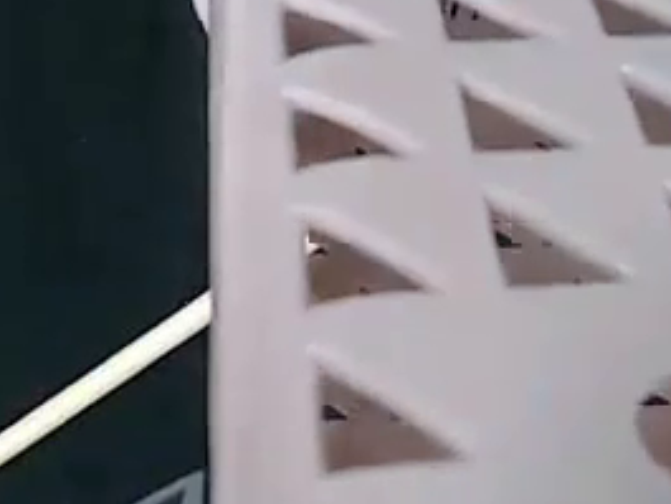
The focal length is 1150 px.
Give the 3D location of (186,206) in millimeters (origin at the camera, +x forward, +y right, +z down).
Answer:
(230, -30, -9)

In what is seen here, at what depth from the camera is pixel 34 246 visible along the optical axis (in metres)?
0.231

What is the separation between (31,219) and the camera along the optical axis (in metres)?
0.229

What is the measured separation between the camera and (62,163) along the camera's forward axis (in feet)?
0.745

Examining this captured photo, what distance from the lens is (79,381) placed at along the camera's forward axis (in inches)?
9.35

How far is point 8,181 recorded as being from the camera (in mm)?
227

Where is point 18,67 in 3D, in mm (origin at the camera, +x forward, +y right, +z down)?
(223, -61, -36)

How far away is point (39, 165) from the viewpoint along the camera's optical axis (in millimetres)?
227

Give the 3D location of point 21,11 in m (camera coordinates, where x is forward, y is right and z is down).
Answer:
(0.220, -0.060, -0.046)

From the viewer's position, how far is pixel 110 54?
22.3 centimetres

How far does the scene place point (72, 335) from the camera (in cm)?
23.5

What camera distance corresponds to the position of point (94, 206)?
9.03 inches
